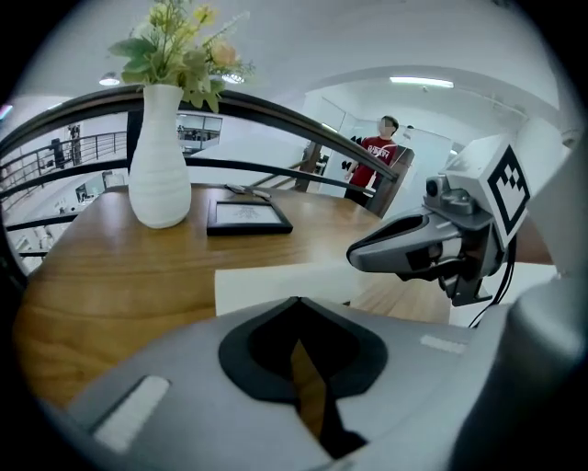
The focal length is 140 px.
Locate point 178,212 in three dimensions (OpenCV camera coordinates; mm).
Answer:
(-191, -35, 184)

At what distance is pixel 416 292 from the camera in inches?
8.69

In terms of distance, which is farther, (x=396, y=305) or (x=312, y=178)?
(x=312, y=178)

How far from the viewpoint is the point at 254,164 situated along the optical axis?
47.8cm

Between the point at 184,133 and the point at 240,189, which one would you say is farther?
the point at 184,133

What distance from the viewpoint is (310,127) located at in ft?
1.511

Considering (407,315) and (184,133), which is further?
(184,133)

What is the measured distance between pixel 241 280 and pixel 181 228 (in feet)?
0.465

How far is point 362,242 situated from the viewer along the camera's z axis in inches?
5.59

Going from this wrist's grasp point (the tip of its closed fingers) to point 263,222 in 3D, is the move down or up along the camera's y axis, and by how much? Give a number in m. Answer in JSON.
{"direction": "up", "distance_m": 0.075}

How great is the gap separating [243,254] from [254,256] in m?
0.016

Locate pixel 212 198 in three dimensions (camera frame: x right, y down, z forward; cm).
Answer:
(-20.1, -8.5, 29.9)

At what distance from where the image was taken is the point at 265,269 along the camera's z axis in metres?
0.182

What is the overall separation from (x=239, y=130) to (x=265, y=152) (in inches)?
144.79

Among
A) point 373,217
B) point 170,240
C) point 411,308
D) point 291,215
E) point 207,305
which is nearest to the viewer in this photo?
point 207,305

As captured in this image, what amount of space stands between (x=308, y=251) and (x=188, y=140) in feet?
19.844

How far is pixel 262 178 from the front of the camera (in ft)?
6.503

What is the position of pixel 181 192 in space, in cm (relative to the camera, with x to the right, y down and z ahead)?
(-18.3, -6.5, 17.9)

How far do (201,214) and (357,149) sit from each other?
767 millimetres

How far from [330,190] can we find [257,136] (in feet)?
8.069

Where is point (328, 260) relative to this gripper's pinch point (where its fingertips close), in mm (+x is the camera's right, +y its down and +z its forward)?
(48, -5, 128)

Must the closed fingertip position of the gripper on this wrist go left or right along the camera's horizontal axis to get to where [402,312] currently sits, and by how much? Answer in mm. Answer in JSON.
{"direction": "right", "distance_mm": 164}

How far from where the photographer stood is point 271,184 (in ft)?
6.760

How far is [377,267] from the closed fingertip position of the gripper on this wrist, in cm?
7.2

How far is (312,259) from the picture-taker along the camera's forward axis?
229 mm

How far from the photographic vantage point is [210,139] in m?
3.906

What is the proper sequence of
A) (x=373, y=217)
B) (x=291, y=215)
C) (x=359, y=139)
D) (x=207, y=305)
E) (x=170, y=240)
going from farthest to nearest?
(x=359, y=139) > (x=373, y=217) > (x=291, y=215) > (x=170, y=240) > (x=207, y=305)
